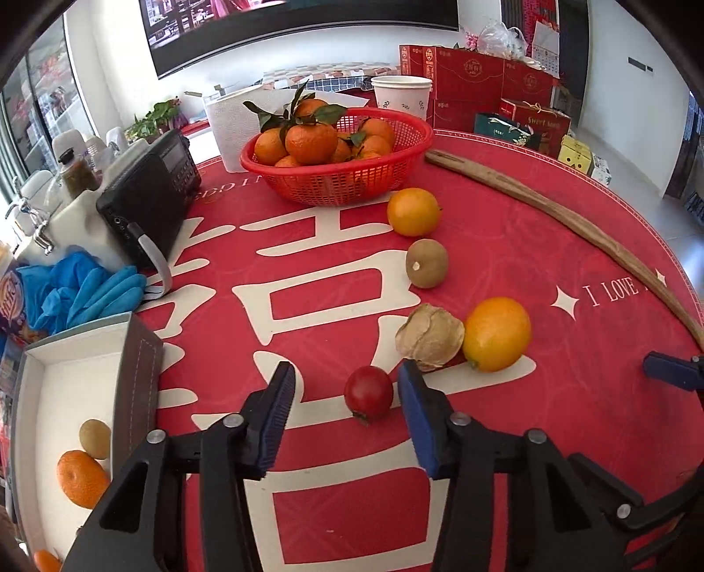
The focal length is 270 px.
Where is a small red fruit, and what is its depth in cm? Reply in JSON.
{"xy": [368, 394], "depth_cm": 10.6}
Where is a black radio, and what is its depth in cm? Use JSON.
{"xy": [150, 198], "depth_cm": 17.3}
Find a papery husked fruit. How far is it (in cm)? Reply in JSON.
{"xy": [430, 337], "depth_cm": 11.4}
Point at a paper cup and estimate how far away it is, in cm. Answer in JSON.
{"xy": [401, 95], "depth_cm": 22.6}
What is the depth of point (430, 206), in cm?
16.1
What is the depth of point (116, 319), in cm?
12.2
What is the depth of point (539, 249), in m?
0.17
